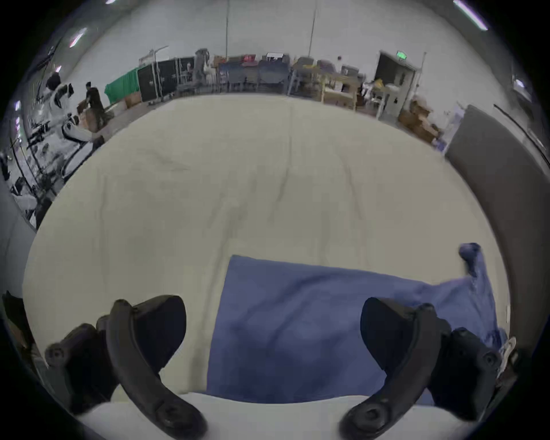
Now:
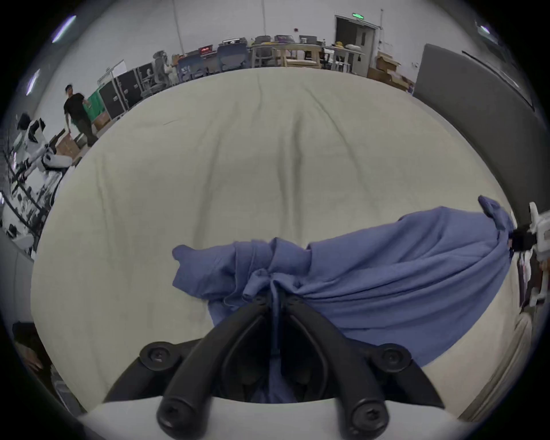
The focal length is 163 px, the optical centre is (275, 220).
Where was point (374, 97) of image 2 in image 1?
[413, 177]
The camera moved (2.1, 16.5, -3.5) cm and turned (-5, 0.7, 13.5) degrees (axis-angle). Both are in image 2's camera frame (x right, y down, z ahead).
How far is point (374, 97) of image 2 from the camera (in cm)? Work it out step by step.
Match in image 1: (413, 177)
Lens distortion: too large to triangulate
Depth by eye ≈ 37.0 cm
